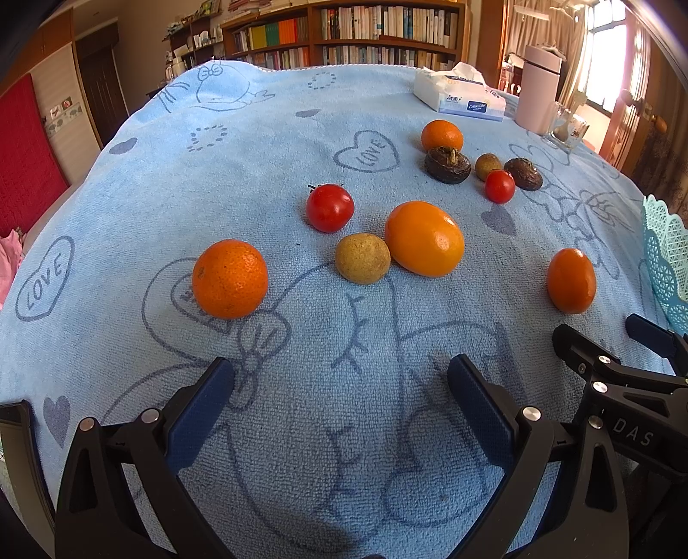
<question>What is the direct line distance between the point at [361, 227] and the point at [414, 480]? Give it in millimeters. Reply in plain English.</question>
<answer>Straight-line distance, the point at [361, 227] to the point at [414, 480]: 138 mm.</answer>
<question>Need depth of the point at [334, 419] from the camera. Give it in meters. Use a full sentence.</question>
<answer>Looking through the camera, the point at [334, 419] is about 0.095 m away.</answer>
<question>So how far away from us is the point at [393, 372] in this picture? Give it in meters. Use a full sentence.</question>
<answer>The point at [393, 372] lies at roughly 0.108 m from the camera.</answer>
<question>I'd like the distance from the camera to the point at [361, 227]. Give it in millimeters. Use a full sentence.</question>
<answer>In this image, the depth of the point at [361, 227] is roughly 160 mm.</answer>
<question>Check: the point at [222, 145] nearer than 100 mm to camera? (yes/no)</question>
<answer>no</answer>
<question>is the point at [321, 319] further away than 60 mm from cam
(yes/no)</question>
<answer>yes</answer>
